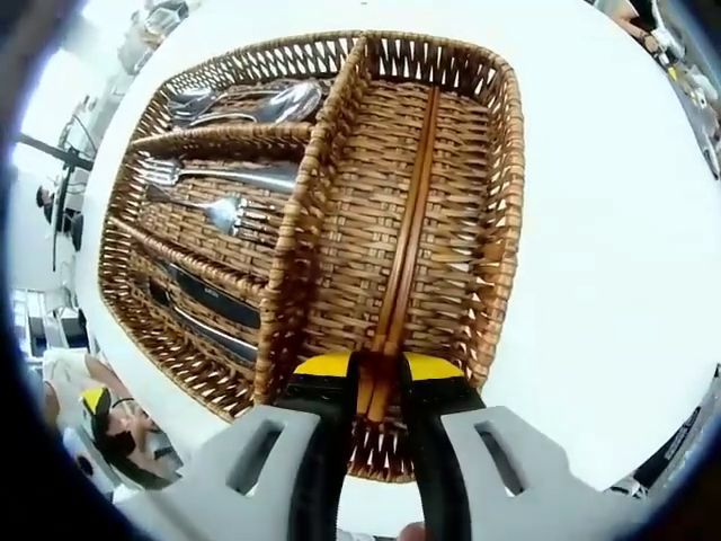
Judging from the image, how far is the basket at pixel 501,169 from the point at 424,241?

about 2.3 inches

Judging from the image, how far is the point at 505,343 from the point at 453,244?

about 3.0 inches

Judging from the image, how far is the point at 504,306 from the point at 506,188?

about 1.9 inches

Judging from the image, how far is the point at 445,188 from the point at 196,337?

about 8.3 inches

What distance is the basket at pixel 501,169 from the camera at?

about 4.0 inches

